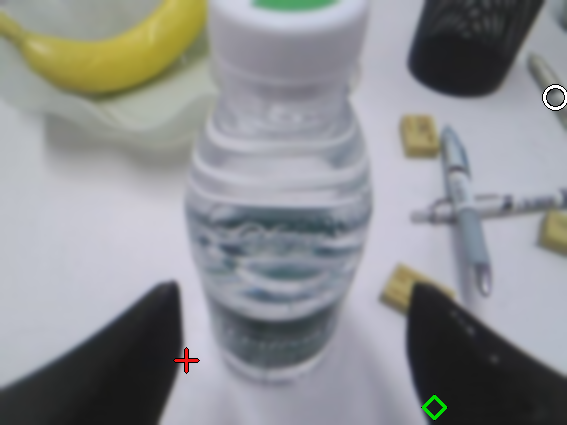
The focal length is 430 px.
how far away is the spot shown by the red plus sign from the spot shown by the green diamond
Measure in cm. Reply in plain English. Looks like 13.6 cm.
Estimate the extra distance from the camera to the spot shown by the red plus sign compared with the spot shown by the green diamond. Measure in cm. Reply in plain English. Something like 10.6 cm.
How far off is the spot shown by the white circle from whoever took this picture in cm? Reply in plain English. Somewhere near 32.9 cm.
